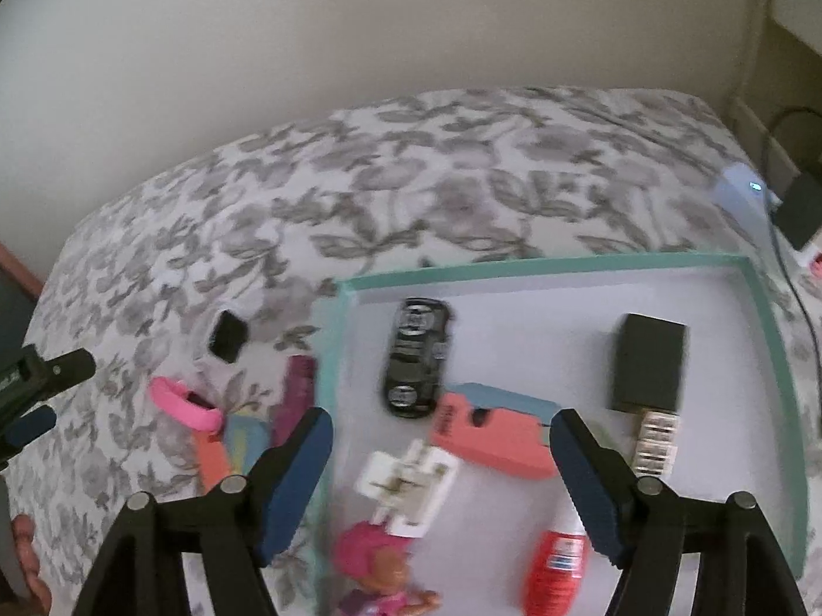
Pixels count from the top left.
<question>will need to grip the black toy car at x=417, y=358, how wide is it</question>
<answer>3.4 cm.</answer>
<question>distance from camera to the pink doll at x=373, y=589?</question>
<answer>13.8 cm.</answer>
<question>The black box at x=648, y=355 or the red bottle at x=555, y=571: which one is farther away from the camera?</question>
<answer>The black box.</answer>
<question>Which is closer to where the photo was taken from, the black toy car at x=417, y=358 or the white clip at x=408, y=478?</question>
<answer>The white clip.</answer>
